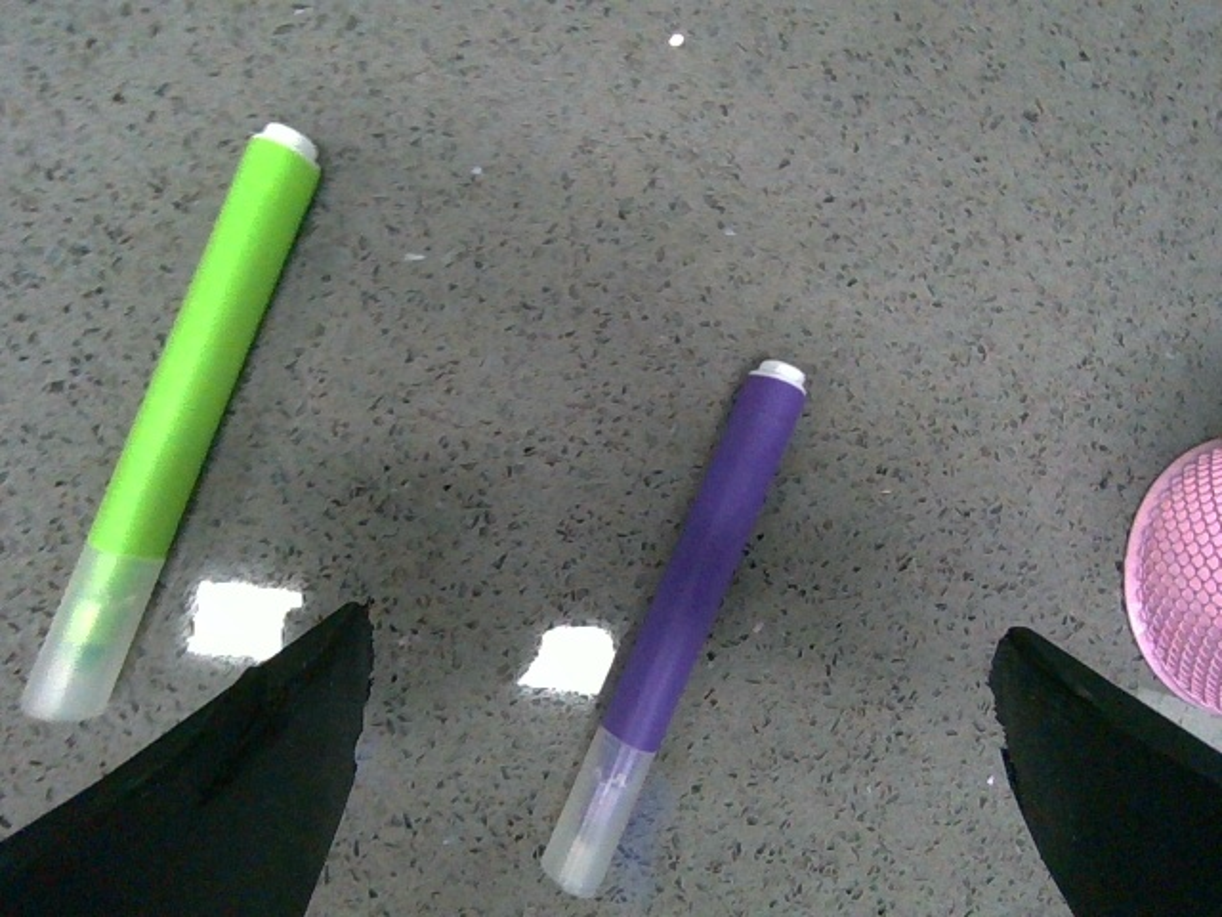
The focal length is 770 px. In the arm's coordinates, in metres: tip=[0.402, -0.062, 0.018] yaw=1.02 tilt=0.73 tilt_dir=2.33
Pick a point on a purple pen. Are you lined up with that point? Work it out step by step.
Purple pen: at (682, 612)
Spot straight below the gripper: (564, 616)
Offset right in the picture ≈ 0.026 m
Offset up in the picture ≈ 0.002 m
Picture right, in the arm's axes = (cos(yaw), sin(yaw)) = (cos(1.02), sin(1.02)) = (0.523, 0.852)
Picture up, in the arm's axes = (-sin(yaw), cos(yaw)) = (-0.852, 0.523)
Move = offset right × picture right + offset up × picture up = 0.026 × (0.523, 0.852) + 0.002 × (-0.852, 0.523) = (0.012, 0.023) m
Goal = tip + move = (0.402, -0.062) + (0.012, 0.023) = (0.414, -0.039) m
Distance to move = √(0.012² + 0.023²) = 0.026 m
Lined up (within 0.02 m)? 0.026 ≥ 0.02, so no
